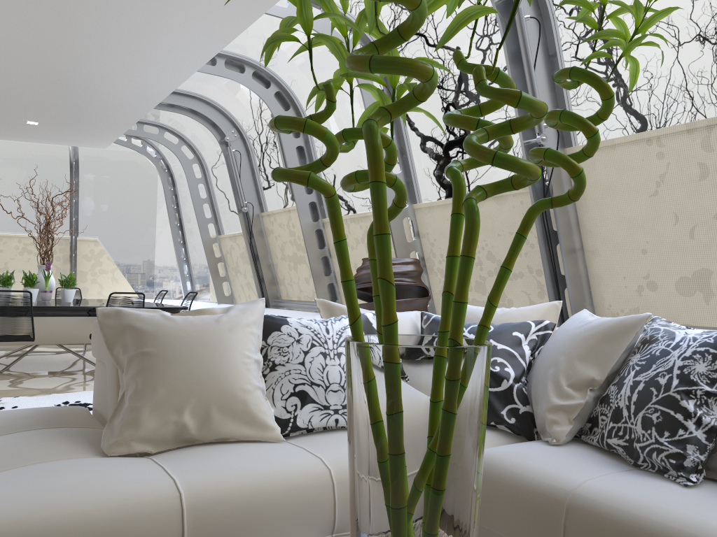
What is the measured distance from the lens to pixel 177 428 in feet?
6.56

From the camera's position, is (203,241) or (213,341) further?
(203,241)

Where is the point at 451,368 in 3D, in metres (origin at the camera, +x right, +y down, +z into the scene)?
(0.11, 0.12, 0.77)

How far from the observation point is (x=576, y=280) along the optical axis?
3.98 metres

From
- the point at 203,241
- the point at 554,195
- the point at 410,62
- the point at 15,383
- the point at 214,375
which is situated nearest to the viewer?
the point at 410,62

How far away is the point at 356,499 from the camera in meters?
0.81

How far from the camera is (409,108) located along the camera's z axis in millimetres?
825

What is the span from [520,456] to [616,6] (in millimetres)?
2704

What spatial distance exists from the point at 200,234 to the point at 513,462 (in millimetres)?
7681

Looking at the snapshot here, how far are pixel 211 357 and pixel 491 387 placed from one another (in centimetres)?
107

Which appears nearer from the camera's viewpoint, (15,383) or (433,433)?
(433,433)

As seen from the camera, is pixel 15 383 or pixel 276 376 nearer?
pixel 276 376

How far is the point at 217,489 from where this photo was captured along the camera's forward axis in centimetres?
170

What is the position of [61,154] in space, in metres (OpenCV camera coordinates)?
(-4.62, -1.78, 9.67)

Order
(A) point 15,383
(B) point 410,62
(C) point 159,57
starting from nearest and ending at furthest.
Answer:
(B) point 410,62
(C) point 159,57
(A) point 15,383

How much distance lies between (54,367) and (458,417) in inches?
294

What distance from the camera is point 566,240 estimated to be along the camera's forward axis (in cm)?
393

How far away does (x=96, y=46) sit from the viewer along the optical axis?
16.4 ft

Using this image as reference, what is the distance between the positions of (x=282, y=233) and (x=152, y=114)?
2.58m

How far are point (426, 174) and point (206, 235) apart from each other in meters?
4.83

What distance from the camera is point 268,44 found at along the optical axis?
909 mm

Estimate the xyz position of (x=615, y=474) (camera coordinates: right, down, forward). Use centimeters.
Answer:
(76, 61, 183)

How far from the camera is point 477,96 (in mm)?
4463
